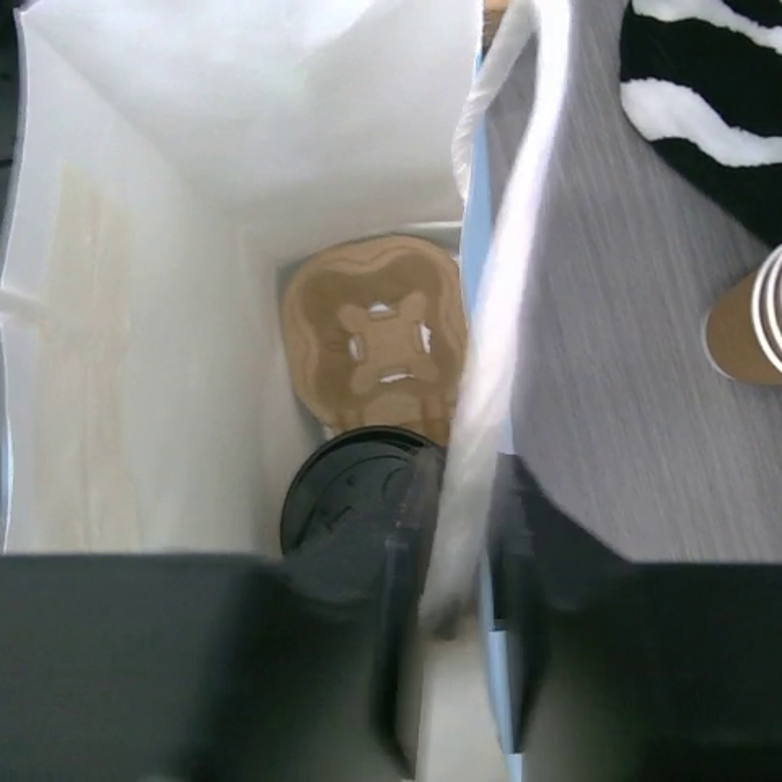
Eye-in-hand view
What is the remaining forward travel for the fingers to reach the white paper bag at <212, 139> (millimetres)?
157 mm
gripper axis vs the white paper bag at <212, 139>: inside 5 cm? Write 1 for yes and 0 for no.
0
